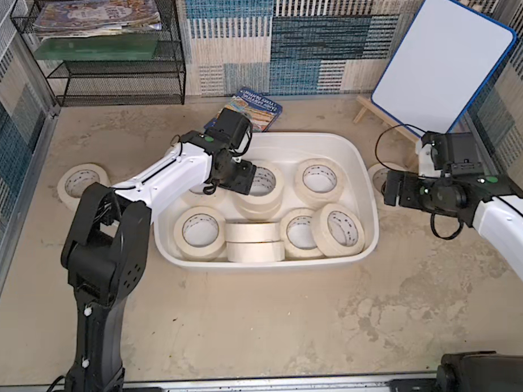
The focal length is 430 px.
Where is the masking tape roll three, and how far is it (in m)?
(318, 181), 1.050 m
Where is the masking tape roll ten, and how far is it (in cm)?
(337, 230), 95.9 cm
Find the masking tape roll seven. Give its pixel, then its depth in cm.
(252, 231), 87.1 cm
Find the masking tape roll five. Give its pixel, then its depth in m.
(200, 232), 0.973 m
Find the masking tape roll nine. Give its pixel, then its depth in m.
(298, 240), 0.943 m
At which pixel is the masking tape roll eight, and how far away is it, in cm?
(236, 250), 85.2 cm
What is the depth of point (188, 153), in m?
0.678
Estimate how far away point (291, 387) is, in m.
0.782
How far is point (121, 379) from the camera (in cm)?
67.2
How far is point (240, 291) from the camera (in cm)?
88.0
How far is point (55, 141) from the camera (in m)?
1.157
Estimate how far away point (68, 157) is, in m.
1.127
